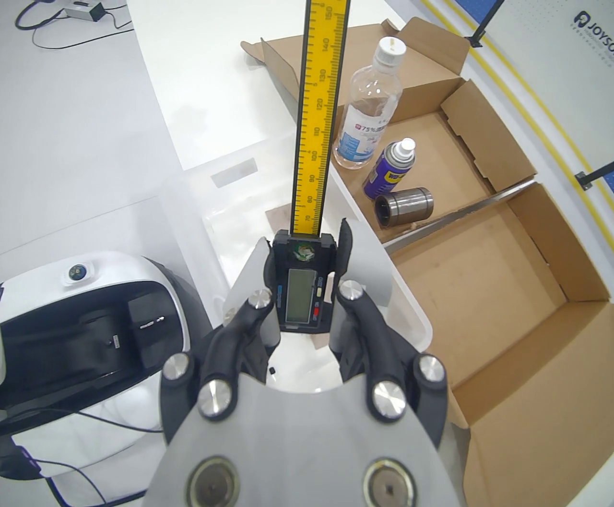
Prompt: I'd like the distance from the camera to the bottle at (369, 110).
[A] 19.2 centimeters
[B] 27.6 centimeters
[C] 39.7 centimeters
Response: B

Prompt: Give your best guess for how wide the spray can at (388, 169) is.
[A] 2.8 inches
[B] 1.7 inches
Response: B

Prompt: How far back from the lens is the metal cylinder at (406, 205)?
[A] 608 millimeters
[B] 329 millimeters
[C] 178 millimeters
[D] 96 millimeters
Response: B

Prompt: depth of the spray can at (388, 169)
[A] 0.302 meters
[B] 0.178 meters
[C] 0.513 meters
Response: A

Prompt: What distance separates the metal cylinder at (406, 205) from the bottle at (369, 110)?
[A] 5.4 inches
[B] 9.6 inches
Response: A

